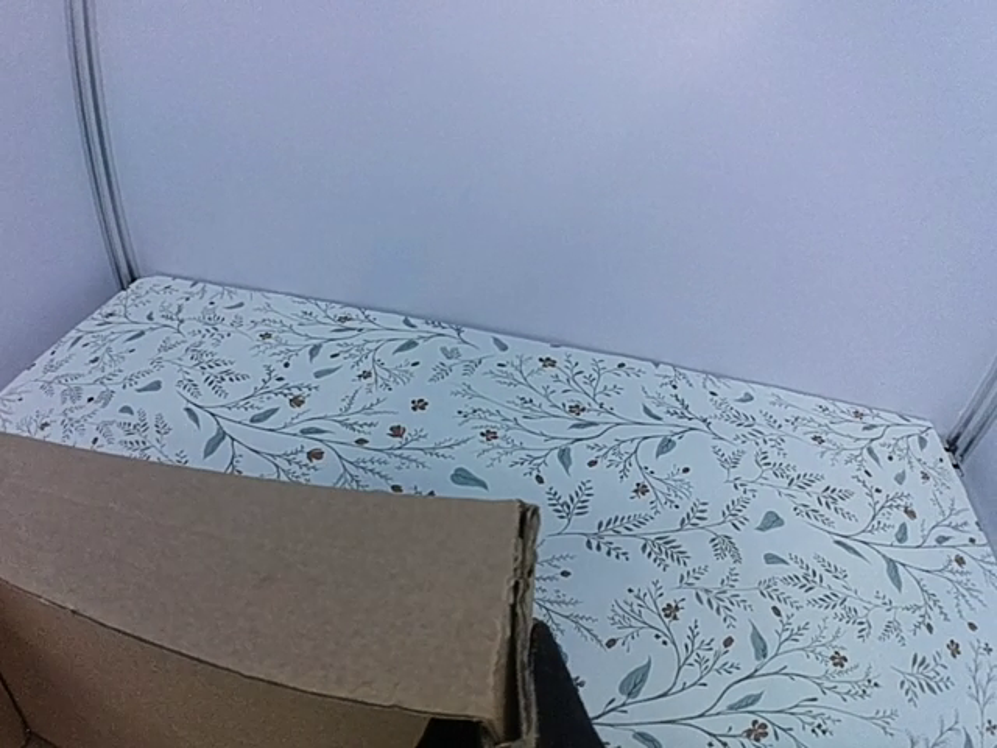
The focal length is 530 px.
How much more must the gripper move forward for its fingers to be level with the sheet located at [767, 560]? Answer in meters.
0.206 m
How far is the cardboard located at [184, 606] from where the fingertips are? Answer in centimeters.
5.9 cm
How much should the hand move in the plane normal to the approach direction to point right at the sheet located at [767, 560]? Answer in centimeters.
21.0 cm right, then 20.1 cm down
